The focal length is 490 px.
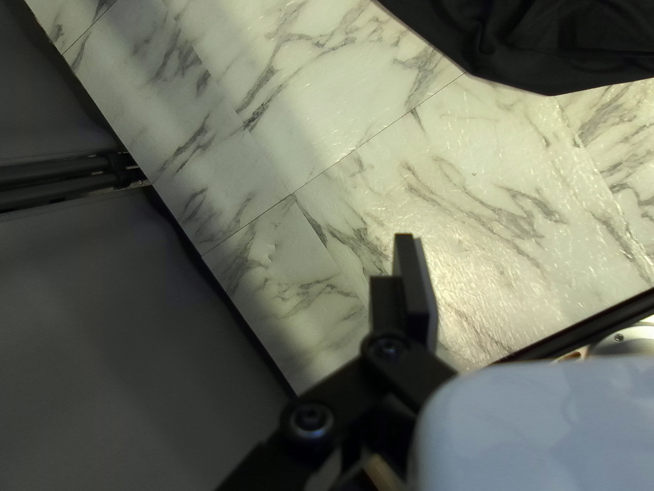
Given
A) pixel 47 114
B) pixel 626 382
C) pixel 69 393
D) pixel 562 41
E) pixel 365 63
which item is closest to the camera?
pixel 626 382

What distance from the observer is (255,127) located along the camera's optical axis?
0.604m

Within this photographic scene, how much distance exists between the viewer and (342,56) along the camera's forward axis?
55.6 centimetres

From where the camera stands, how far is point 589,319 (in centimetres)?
54.8

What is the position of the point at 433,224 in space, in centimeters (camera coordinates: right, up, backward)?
(12.5, 2.5, -57.1)

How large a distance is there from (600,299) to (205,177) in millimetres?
496

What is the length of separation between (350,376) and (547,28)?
49.8 centimetres

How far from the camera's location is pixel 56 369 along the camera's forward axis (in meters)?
0.450

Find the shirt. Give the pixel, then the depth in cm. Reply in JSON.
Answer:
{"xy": [577, 41], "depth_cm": 47.7}

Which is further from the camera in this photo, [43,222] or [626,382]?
[43,222]

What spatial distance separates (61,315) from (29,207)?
0.409 feet

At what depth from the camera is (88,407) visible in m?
0.454

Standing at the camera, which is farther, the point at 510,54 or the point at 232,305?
the point at 232,305

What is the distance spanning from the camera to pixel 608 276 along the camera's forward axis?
0.531m

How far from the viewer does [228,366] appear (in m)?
0.624

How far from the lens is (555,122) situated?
511mm

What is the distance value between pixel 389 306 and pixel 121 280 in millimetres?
505

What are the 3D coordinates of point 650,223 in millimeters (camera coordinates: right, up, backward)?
(345, 24, -506)
